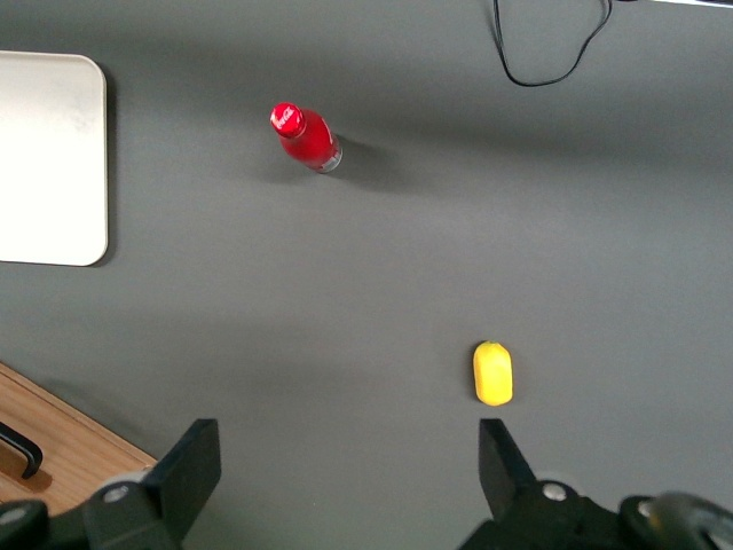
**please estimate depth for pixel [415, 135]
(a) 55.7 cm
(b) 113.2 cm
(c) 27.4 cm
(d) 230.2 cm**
a

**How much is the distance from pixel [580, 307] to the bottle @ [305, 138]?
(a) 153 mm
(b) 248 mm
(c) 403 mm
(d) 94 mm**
c

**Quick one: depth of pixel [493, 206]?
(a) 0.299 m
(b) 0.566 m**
b

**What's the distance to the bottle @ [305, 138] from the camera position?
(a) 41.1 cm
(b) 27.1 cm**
a

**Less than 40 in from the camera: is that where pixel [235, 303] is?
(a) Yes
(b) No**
a

